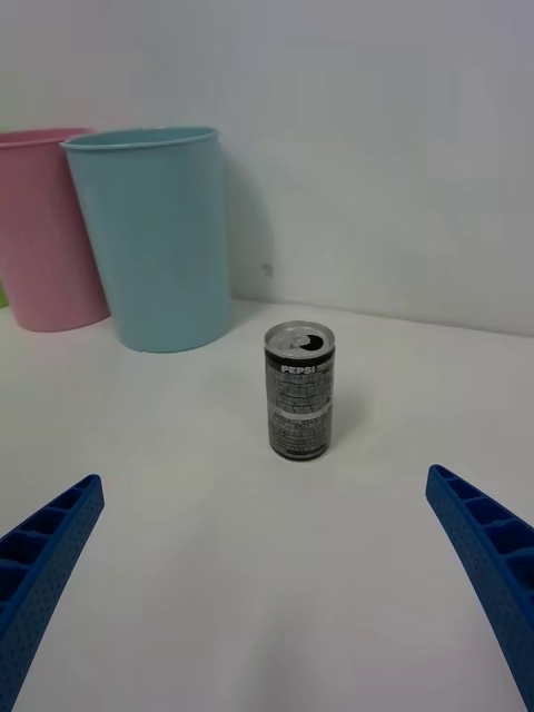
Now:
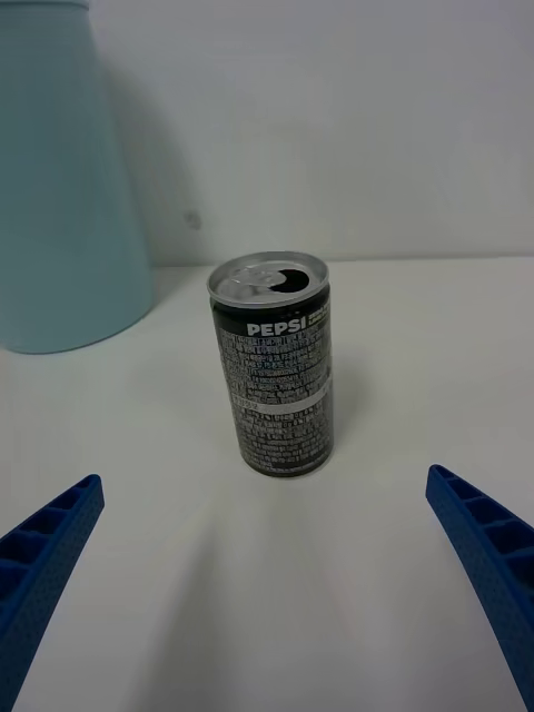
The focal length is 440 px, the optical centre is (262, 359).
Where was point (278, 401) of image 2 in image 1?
[294, 411]
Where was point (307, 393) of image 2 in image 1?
[311, 410]
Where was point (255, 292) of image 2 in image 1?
[290, 346]
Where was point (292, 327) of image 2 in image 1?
[306, 371]
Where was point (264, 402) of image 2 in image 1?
[285, 410]
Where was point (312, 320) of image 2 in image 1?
[318, 369]
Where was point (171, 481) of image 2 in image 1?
[223, 449]
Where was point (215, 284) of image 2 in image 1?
[268, 338]
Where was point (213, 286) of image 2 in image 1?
[267, 339]
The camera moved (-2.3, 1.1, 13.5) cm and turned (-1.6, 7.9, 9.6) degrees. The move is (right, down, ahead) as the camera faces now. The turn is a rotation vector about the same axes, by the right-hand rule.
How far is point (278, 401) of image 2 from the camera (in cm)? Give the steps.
Match in image 1: (294, 411)
Lens distortion: small
Without the rotation = (294, 411) rotated by (1.6, -7.9, -9.6) degrees = (241, 398)
Parallax in x = 241 - 278 = -37 px
Pixels from centre = 241 - 262 = -21 px
Depth = (focal length * move right - pixels from centre * move ahead) / parallax = (440 * (-2.3) - (-21) * 13.5) / (-37) = (-1012 - (-283.5)) / (-37) = -728.5 / (-37) = 19.7 cm
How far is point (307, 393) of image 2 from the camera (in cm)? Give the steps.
Match in image 1: (311, 410)
Lens distortion: small
Without the rotation = (311, 410) rotated by (1.6, -7.9, -9.6) degrees = (257, 394)
Parallax in x = 257 - 307 = -50 px
Pixels from centre = 257 - 262 = -5 px
Depth = (focal length * move right - pixels from centre * move ahead) / parallax = (440 * (-2.3) - (-5) * 13.5) / (-50) = (-1012 - (-67.5)) / (-50) = -944.5 / (-50) = 18.9 cm
